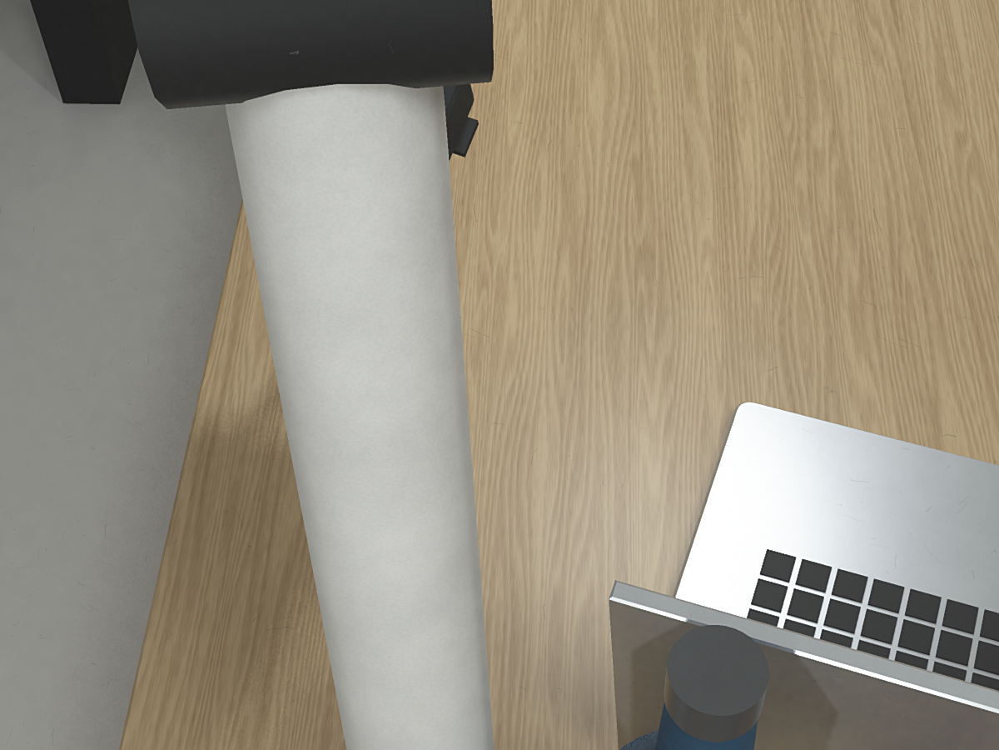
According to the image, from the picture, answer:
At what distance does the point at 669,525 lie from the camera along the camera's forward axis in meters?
0.847

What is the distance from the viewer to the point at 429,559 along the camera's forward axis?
16.34 inches

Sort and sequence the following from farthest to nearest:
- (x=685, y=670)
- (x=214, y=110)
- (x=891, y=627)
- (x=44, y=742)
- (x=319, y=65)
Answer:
(x=214, y=110), (x=44, y=742), (x=891, y=627), (x=685, y=670), (x=319, y=65)

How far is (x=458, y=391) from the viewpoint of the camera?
391 millimetres

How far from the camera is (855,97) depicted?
1.062m

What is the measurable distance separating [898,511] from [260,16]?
0.618m

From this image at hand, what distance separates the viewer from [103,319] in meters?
2.174

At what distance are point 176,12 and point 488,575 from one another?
0.570 metres

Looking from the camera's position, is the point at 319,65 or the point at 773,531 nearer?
the point at 319,65

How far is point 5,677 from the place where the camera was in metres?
1.825

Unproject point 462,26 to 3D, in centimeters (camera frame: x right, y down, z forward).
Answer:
(-0.7, -6.7, 29.7)

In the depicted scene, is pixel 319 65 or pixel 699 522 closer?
pixel 319 65

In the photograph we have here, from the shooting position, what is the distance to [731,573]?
2.668ft

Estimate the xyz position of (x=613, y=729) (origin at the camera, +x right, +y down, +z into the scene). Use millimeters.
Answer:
(57, 177, 772)

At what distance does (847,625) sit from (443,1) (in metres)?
0.567

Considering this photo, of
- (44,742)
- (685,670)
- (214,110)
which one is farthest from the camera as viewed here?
(214,110)

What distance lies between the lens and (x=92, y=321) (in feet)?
7.128

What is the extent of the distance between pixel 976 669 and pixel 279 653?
13.95 inches

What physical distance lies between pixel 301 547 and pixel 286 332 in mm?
496

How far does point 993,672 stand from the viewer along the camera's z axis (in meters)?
0.772

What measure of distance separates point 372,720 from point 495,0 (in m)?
0.777

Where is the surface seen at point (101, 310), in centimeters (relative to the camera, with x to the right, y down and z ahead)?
(-56.2, -9.1, 218.5)
